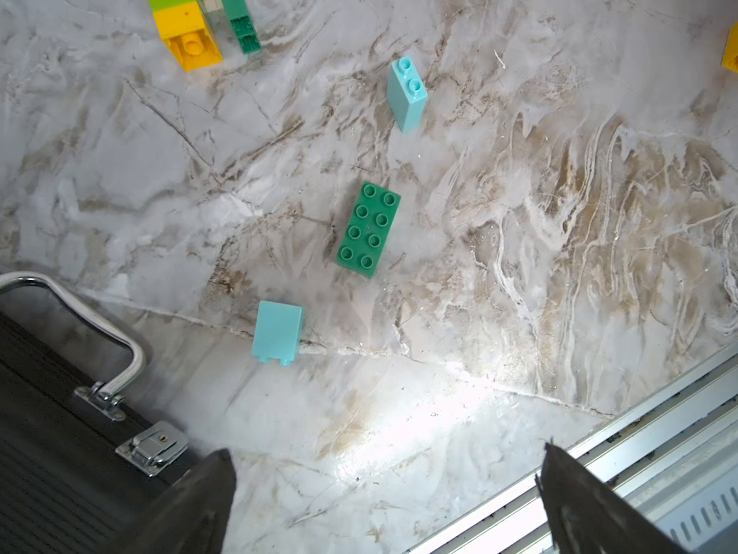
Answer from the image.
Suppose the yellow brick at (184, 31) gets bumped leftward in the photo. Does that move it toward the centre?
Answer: No
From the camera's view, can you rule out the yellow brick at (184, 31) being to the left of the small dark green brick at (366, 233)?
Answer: No
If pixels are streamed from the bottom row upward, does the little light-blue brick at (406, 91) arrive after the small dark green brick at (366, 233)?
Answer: Yes
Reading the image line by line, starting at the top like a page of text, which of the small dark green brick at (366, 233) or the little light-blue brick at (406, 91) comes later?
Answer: The small dark green brick
